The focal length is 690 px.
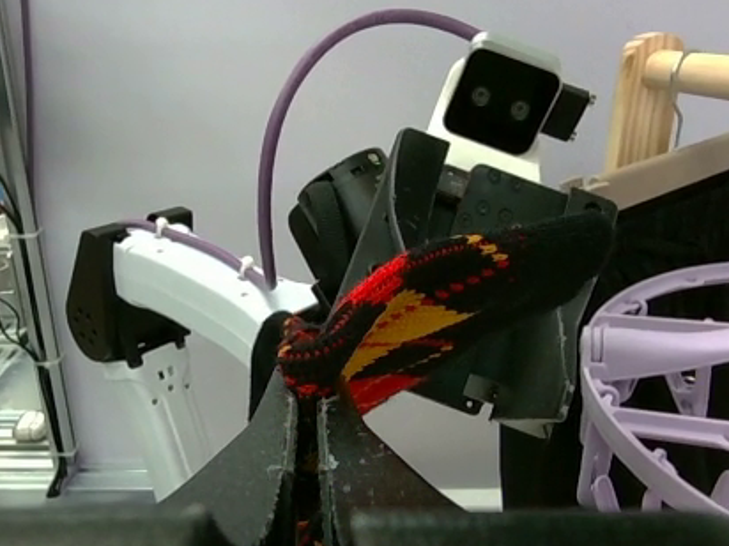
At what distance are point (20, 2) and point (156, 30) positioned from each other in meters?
0.149

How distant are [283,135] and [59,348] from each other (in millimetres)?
407

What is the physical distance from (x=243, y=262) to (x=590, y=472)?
0.259 meters

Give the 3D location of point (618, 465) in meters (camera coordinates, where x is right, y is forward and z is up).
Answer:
(0.143, 0.397, -0.109)

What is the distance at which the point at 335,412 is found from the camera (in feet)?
0.375

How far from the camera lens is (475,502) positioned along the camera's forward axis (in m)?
0.918

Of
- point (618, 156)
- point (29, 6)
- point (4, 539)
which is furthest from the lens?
point (29, 6)

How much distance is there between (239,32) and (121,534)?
0.784 m

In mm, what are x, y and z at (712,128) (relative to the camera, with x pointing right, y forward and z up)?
(400, 824, 167)

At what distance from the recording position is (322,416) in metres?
0.113

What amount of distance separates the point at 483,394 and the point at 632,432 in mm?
131

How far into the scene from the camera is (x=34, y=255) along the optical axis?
0.811 metres

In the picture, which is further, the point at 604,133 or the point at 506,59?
the point at 604,133

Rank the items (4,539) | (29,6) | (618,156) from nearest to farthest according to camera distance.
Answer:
(4,539) < (618,156) < (29,6)

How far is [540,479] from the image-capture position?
0.515 m

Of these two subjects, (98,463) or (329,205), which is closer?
(329,205)

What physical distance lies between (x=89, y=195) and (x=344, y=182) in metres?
0.548

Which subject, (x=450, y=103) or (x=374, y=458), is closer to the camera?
(x=374, y=458)

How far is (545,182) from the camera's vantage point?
32.94 inches

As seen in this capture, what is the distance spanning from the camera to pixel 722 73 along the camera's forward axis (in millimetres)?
462

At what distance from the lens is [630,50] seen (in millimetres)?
529

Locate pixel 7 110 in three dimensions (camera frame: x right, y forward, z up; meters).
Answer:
(-0.397, 0.746, 0.181)

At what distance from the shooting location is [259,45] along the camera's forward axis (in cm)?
76.1
